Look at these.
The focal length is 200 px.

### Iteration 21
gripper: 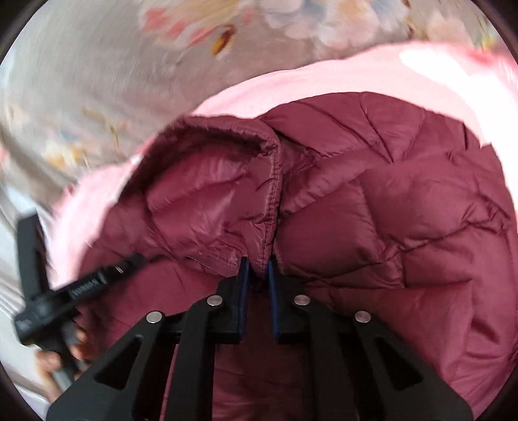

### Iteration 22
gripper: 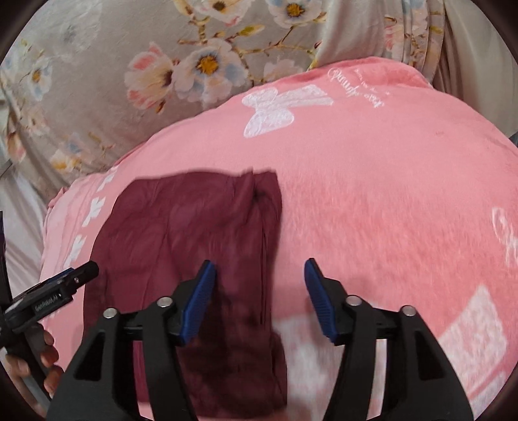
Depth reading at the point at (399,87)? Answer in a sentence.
The depth is 0.364 m.

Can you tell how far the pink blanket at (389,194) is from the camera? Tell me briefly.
Estimated at 0.183 m.

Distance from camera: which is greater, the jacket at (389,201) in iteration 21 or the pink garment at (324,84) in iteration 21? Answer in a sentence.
The pink garment is further away.

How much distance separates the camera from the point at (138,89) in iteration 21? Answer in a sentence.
That's 0.233 m.

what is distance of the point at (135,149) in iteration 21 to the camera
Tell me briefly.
About 0.383 m from the camera.

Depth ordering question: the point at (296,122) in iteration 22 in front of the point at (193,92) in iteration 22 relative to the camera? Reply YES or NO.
YES.

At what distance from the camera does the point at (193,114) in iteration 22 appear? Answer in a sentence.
Its depth is about 0.575 m.

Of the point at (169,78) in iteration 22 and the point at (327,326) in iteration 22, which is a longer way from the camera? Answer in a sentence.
My answer is the point at (169,78) in iteration 22.

